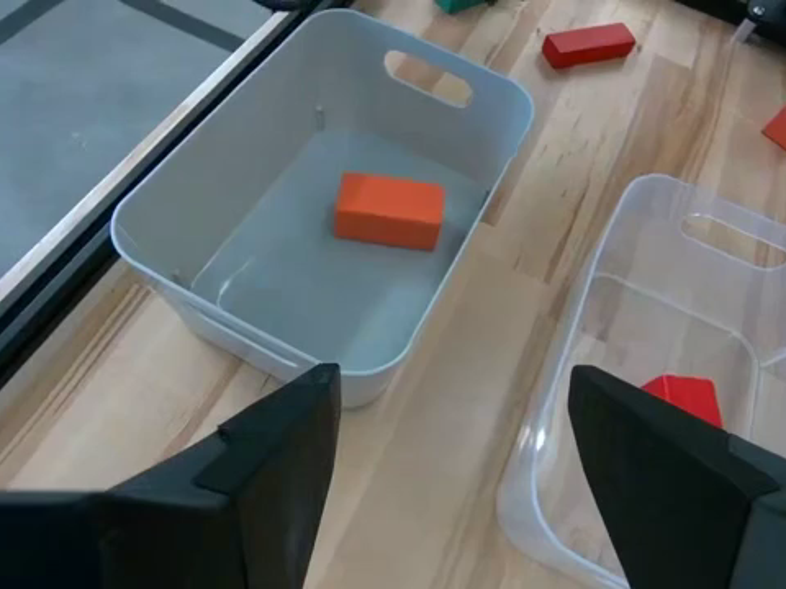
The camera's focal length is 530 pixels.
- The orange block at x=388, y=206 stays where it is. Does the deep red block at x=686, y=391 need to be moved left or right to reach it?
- left
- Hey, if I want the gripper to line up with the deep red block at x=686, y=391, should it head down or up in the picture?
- down
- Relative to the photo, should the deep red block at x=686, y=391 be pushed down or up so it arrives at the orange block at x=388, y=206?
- up
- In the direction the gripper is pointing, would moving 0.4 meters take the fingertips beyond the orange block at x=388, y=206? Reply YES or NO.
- YES
